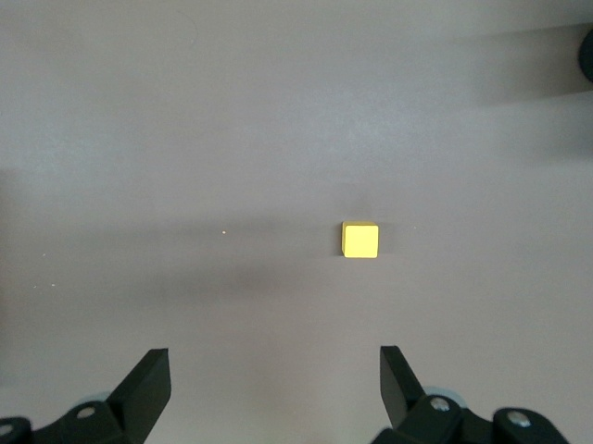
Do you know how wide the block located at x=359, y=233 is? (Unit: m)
0.05 meters.
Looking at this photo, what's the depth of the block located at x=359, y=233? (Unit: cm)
55 centimeters.
